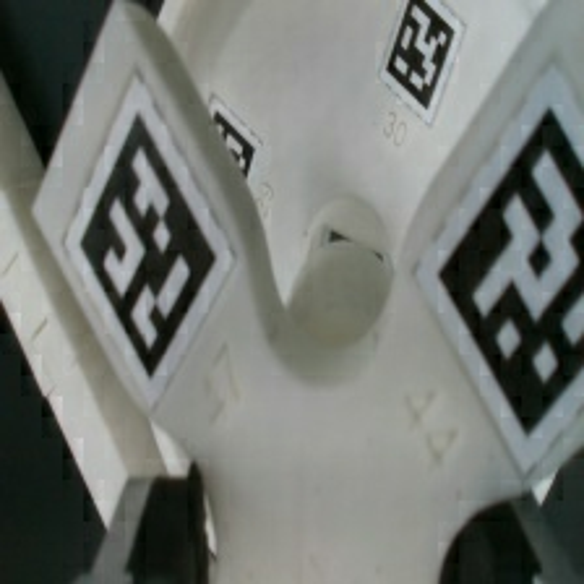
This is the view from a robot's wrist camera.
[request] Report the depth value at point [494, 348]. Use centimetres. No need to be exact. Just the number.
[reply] 6
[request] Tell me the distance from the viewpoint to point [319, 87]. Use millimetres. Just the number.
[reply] 177
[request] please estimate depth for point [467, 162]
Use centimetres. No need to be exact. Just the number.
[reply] 6
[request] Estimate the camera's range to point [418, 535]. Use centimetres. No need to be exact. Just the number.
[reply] 7
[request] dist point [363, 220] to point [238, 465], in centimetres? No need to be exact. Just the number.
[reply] 11
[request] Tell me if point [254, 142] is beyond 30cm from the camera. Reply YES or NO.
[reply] NO
